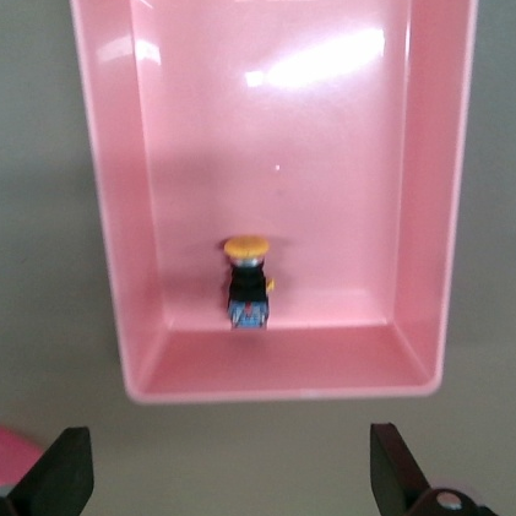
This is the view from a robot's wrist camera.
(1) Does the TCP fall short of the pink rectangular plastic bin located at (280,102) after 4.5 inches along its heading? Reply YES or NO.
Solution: YES.
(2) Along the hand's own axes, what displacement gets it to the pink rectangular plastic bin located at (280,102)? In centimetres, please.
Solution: Shift 2.7 centimetres right, 16.2 centimetres up and 24.3 centimetres forward.
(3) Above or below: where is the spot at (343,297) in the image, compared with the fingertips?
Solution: The spot at (343,297) appears above the fingertips in the image.
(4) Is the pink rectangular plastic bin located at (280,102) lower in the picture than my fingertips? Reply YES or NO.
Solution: NO.
